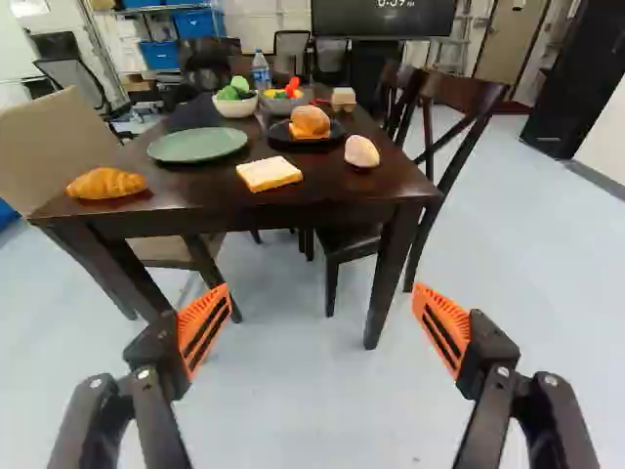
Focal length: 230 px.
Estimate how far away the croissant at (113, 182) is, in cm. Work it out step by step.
True size ≈ 14.6 cm
Opposite edges: (66, 186), (145, 180)
Size in the image = √((145 - 66)² + (186 - 180)²) = 79 px
Distance = focal length × true size / size in the image = 230 × 14.6 / 79 = 42.5 cm
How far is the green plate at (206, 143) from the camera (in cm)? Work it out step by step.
True size ≈ 25.7 cm
Opposite edges: (148, 153), (247, 137)
Size in the image = √((247 - 148)² + (153 - 137)²) = 100 px
Distance = focal length × true size / size in the image = 230 × 25.7 / 100 = 59.1 cm
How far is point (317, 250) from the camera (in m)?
1.349
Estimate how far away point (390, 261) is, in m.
0.592
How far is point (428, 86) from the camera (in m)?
0.809
